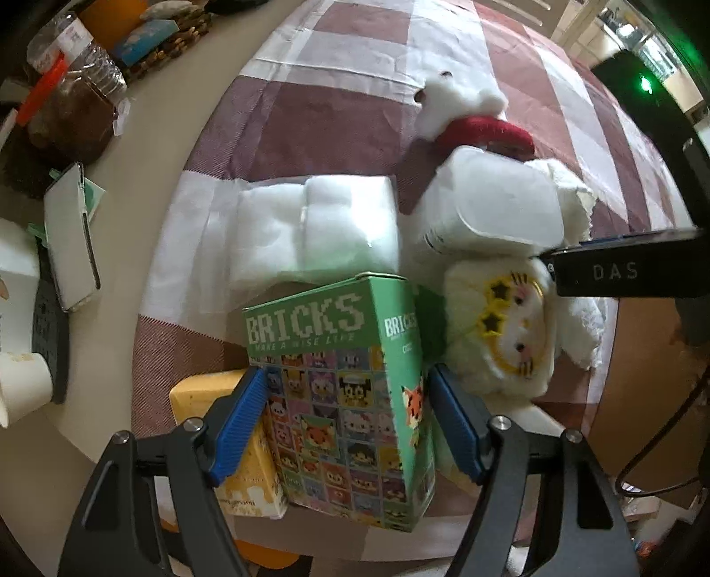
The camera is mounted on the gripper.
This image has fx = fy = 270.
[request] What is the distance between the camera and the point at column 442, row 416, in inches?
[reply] 3.7
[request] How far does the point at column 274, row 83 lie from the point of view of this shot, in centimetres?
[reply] 17.8
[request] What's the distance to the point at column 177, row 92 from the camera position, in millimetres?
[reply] 177
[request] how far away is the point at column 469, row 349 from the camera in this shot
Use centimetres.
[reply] 11.1
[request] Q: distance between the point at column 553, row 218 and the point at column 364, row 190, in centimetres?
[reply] 9.9
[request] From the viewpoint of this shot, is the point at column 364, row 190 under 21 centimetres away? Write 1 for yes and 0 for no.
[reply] 1
